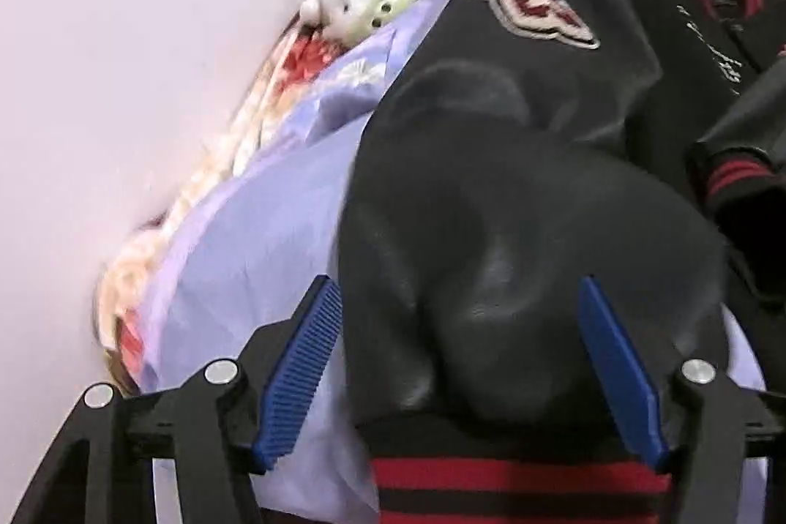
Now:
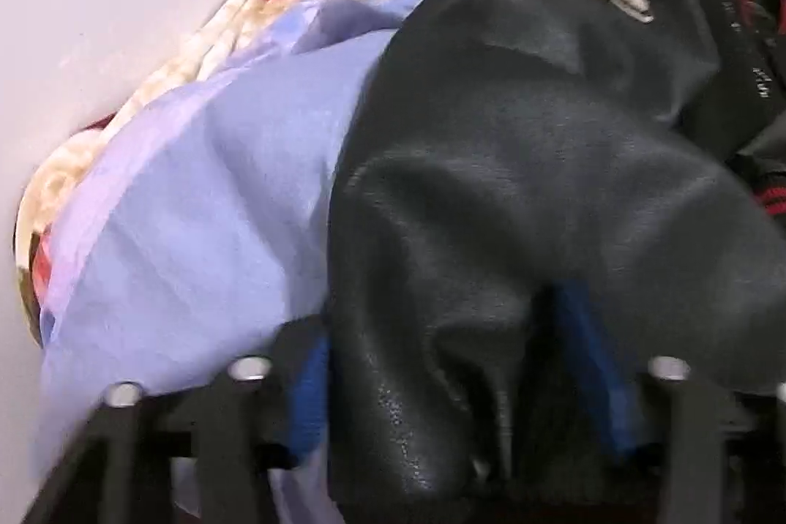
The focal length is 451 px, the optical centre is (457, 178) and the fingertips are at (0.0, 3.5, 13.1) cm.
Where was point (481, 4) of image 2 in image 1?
[432, 81]
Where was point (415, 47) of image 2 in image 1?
[385, 127]
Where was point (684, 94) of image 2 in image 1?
[628, 108]
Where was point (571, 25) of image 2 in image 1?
[515, 76]
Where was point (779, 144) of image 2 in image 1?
[737, 124]
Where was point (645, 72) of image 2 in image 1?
[592, 94]
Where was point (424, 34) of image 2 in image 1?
[389, 119]
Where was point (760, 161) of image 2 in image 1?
[712, 145]
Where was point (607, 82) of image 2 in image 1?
[552, 114]
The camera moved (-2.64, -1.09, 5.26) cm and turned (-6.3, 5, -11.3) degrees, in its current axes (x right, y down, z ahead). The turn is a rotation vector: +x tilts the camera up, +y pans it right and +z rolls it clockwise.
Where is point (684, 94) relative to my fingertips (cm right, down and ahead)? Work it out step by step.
Match in image 1: (628, 108)
Lens distortion: too large to triangulate
Depth: about 22.1 cm
Right of the camera: about 12.4 cm
Down from the camera: about -4.5 cm
From the fingertips = (right, down, depth) - fingertips = (12.4, -4.5, 22.1) - (0.0, 3.5, 13.1) = (12.4, -8.0, 9.0) cm
Would the fingertips close on that exact spot? no
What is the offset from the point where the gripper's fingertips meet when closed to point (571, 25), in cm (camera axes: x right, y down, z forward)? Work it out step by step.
Match in image 1: (515, 76)
Lens distortion: too large to triangulate
Depth: about 19.9 cm
Right of the camera: about 5.4 cm
Down from the camera: about -7.2 cm
From the fingertips = (right, down, depth) - fingertips = (5.4, -7.2, 19.9) - (0.0, 3.5, 13.1) = (5.4, -10.7, 6.8) cm
Would the fingertips close on that exact spot? no
